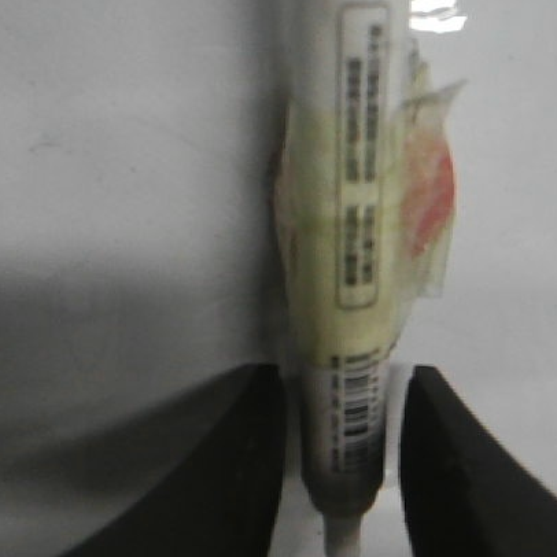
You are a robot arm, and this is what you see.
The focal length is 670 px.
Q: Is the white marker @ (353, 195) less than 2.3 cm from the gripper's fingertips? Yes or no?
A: No.
